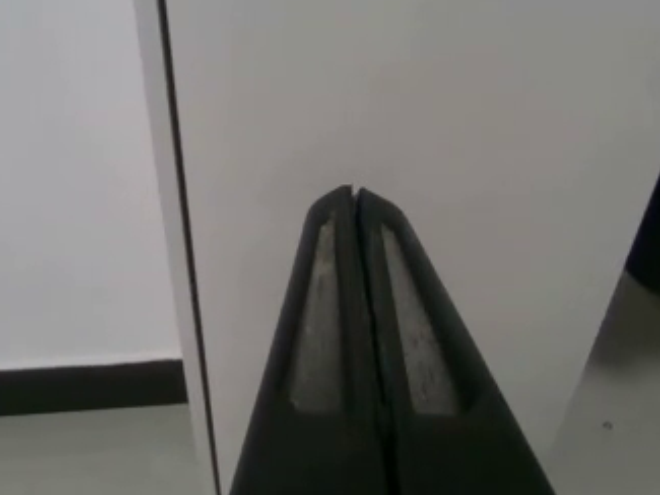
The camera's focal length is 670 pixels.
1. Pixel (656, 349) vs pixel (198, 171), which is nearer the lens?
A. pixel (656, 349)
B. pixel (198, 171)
B
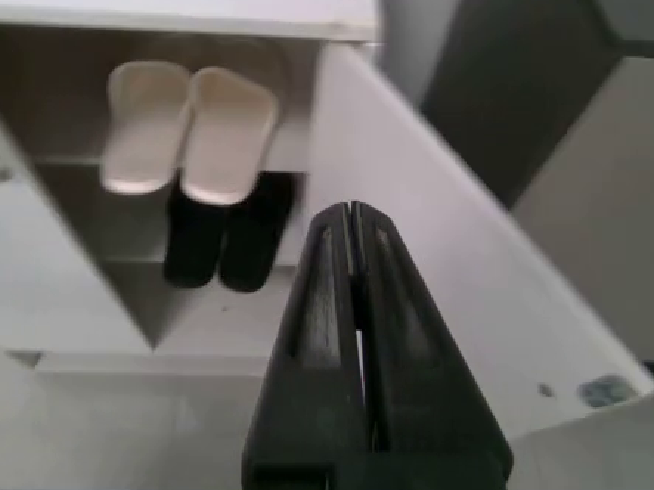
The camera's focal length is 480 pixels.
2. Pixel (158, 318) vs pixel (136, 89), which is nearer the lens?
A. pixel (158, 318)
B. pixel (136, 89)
B
